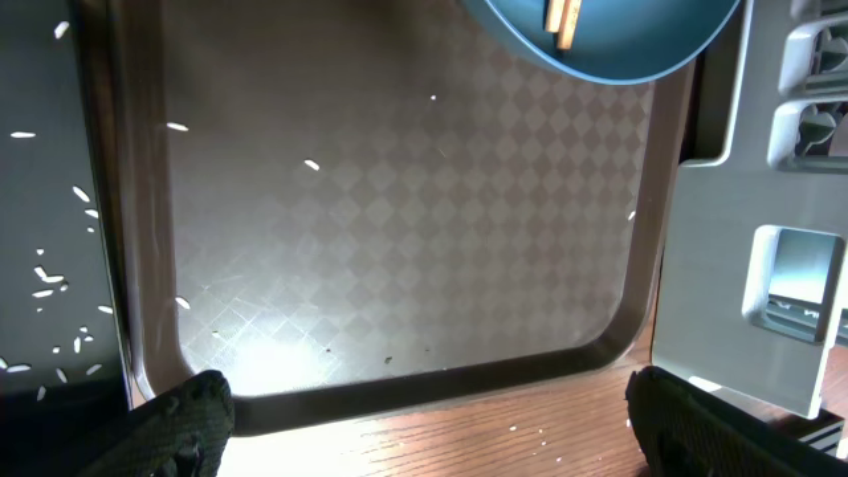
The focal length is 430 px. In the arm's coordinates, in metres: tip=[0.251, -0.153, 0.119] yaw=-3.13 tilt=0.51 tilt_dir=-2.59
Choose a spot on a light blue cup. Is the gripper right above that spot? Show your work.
Light blue cup: at (640, 37)
Where the gripper would land: (313, 261)
Error right in the image ≈ 0.173 m
Error up in the image ≈ 0.113 m
Image right, in the arm's axes = (cos(yaw), sin(yaw)) = (cos(-3.13), sin(-3.13)) = (-1.000, -0.012)
Image up, in the arm's axes = (-sin(yaw), cos(yaw)) = (0.012, -1.000)
Move = error right × image right + error up × image up = 0.173 × (-1.000, -0.012) + 0.113 × (0.012, -1.000) = (-0.172, -0.115) m
Target = tip + move = (0.251, -0.153) + (-0.172, -0.115) = (0.079, -0.268) m
Length of the move = √((-0.172)² + (-0.115)²) = 0.207 m
Lined up (within 0.02 m)? 0.207 ≥ 0.02, so no
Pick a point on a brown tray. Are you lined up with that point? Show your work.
Brown tray: at (422, 273)
Where the gripper would land: (313, 261)
Error right in the image ≈ 0.057 m
Error up in the image ≈ -0.013 m
Image right, in the arm's axes = (cos(yaw), sin(yaw)) = (cos(-3.13), sin(-3.13)) = (-1.000, -0.012)
Image up, in the arm's axes = (-sin(yaw), cos(yaw)) = (0.012, -1.000)
Move = error right × image right + error up × image up = 0.057 × (-1.000, -0.012) + (-0.013) × (0.012, -1.000) = (-0.057, 0.012) m
Target = tip + move = (0.251, -0.153) + (-0.057, 0.012) = (0.194, -0.141) m
Length of the move = √((-0.057)² + 0.012²) = 0.058 m
Lined up (within 0.02 m)? 0.058 ≥ 0.02, so no
